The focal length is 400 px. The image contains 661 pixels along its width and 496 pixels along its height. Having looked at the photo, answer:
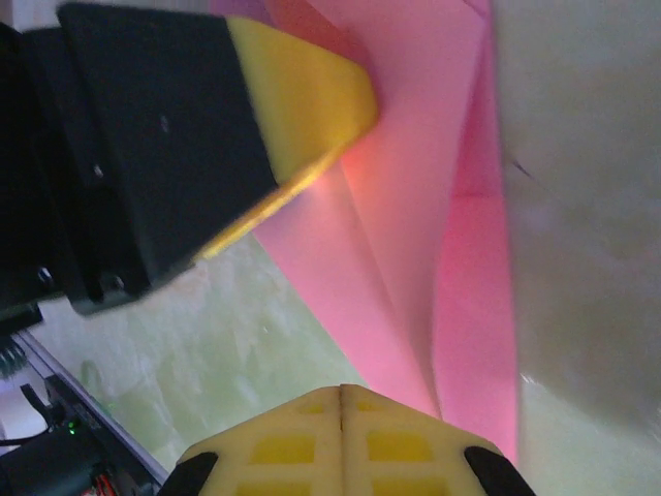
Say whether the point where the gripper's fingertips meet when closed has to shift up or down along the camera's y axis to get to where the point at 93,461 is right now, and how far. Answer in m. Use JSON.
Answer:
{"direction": "down", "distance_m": 0.141}

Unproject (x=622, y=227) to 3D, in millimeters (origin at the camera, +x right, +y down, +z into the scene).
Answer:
(59, -4, 81)

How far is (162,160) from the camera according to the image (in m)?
0.082

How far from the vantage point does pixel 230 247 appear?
0.168 meters

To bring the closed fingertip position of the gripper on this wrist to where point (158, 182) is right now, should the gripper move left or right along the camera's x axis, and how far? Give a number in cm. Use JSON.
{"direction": "left", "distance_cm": 3.8}

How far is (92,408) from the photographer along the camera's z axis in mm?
357

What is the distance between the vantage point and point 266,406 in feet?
0.582

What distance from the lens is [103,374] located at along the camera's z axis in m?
0.312

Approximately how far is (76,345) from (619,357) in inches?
15.20

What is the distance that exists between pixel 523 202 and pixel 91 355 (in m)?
0.348

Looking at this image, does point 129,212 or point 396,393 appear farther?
point 396,393

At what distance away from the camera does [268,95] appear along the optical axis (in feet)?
0.268

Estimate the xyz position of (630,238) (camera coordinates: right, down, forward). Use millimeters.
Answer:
(60, -2, 81)

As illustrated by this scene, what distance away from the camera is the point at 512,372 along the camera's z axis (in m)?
0.103

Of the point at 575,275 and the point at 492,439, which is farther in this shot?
the point at 492,439

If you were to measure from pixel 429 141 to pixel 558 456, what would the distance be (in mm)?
86

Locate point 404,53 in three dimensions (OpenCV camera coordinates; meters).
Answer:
(0.018, -0.050, 0.102)

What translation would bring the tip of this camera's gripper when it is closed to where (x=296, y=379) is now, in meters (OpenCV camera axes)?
(-0.016, 0.016, 0.067)

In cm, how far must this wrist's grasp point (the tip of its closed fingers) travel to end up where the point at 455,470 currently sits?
3.9

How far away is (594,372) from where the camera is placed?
3.57 inches

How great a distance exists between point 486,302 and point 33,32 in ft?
0.390

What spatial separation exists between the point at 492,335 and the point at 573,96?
0.193ft

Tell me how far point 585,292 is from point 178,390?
0.712ft

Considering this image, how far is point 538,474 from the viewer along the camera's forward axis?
105mm
